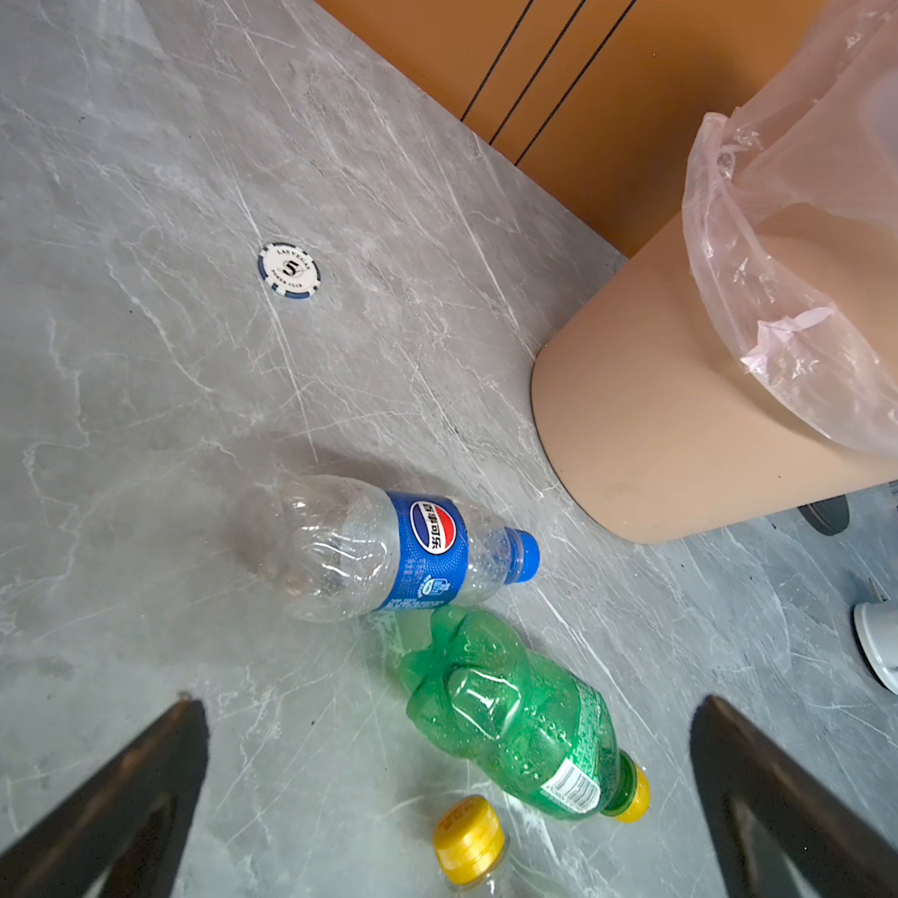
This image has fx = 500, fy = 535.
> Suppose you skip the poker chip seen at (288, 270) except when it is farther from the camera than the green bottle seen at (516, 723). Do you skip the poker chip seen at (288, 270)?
no
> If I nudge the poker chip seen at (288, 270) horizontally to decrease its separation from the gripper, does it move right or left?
right
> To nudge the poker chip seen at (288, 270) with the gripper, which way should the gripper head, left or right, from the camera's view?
left
